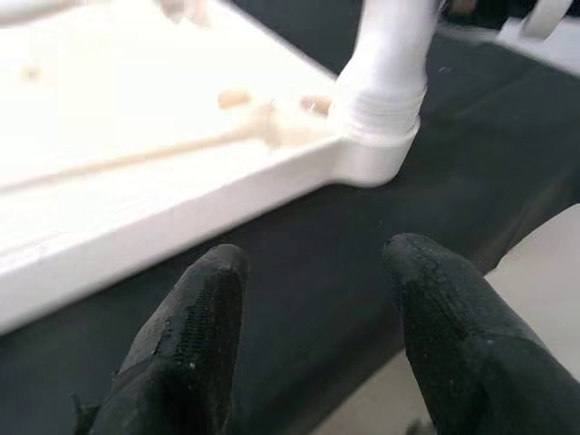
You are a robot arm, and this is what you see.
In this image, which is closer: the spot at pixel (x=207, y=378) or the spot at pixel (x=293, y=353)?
spot at pixel (x=207, y=378)
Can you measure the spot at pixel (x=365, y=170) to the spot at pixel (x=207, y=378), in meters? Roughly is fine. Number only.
0.21
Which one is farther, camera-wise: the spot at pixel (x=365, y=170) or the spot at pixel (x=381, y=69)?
spot at pixel (x=365, y=170)
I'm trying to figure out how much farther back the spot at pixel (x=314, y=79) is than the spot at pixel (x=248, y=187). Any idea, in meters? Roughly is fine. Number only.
0.05
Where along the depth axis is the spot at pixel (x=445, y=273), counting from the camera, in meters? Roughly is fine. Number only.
0.07
